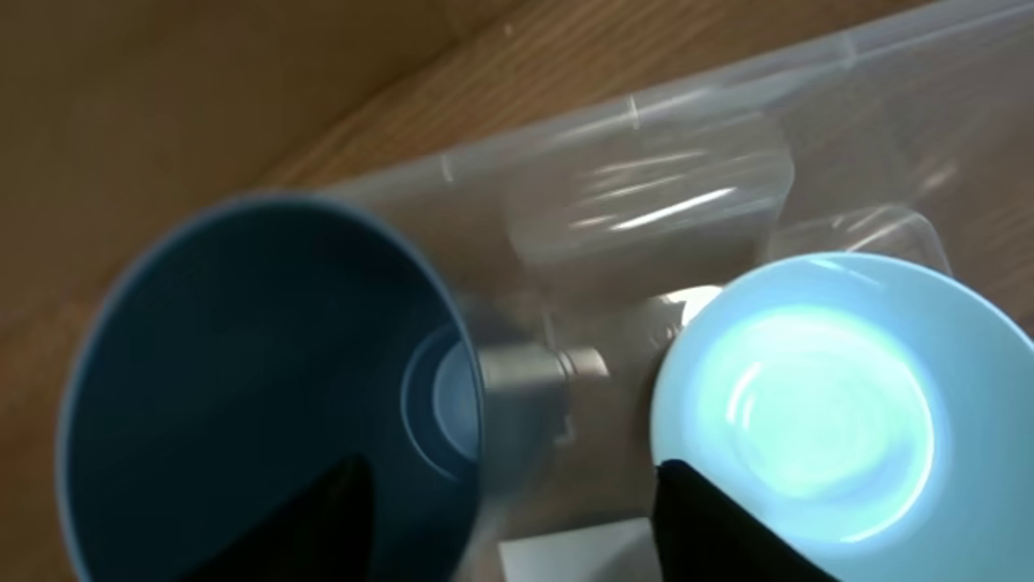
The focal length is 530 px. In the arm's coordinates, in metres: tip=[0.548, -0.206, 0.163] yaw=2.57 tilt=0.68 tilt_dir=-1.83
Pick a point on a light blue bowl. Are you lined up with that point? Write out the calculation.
Light blue bowl: pixel (845, 393)
Spot straight below the gripper: (596, 425)
Offset right in the image ≈ 0.098 m
Offset up in the image ≈ 0.016 m
Image right, in the arm's axes = (cos(yaw), sin(yaw)) = (cos(2.57), sin(2.57)) = (-0.841, 0.541)
Image up, in the arm's axes = (-sin(yaw), cos(yaw)) = (-0.541, -0.841)
Move = offset right × image right + offset up × image up = 0.098 × (-0.841, 0.541) + 0.016 × (-0.541, -0.841) = (-0.091, 0.040) m
Goal = tip + move = (0.548, -0.206) + (-0.091, 0.040) = (0.457, -0.166) m
Distance to move = √((-0.091)² + 0.040²) = 0.099 m
Lined up (within 0.02 m)? 0.099 ≥ 0.02, so no
